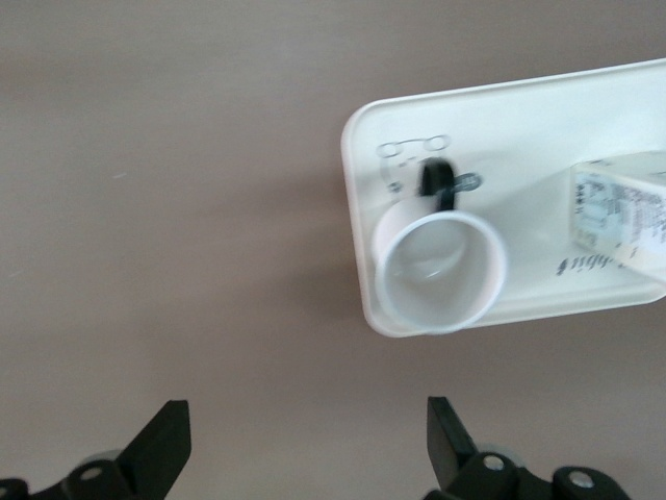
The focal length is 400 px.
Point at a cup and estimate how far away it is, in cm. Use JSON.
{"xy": [440, 257], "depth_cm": 37.9}
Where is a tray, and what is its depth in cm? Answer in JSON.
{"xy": [518, 134], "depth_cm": 34.3}
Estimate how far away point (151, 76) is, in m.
0.323
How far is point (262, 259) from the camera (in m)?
0.377
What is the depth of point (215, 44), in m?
0.316
